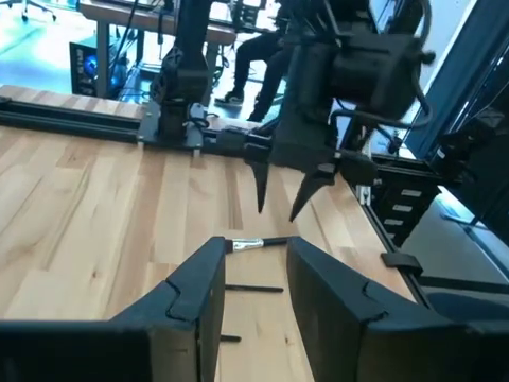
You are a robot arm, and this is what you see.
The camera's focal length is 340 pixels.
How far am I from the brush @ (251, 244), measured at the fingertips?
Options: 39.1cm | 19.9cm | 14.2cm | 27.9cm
39.1cm
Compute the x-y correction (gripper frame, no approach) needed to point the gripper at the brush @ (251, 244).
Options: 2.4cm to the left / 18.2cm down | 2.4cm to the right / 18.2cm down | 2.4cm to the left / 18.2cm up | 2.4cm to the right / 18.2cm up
2.4cm to the right / 18.2cm down
